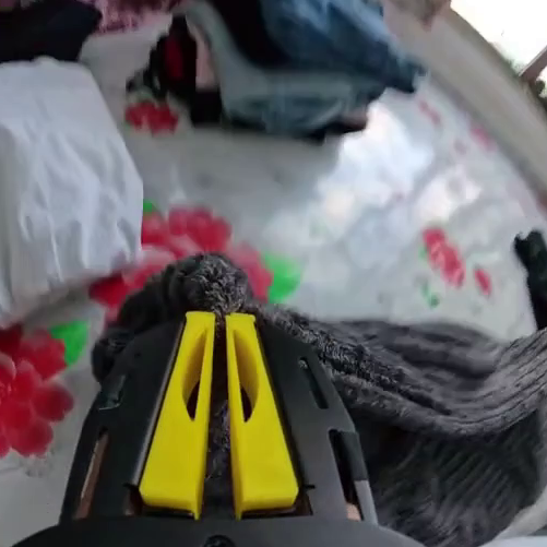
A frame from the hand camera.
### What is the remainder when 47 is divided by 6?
The remainder is 5.

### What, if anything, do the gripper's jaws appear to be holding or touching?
A dark grey, fuzzy fabric item

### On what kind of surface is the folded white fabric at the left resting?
A pale floral-patterned sheet

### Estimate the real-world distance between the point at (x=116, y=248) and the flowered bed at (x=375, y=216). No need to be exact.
approximately 44 cm

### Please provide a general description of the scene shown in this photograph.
A gripper with yellow jaws is positioned over a pale surface decorated with red flowers and green leaves. Several fabric items lie around it, including a white bundle at the left and a pile containing blue and dark items towards the back. Bright light enters at the upper right, and parts of the image are blurred.

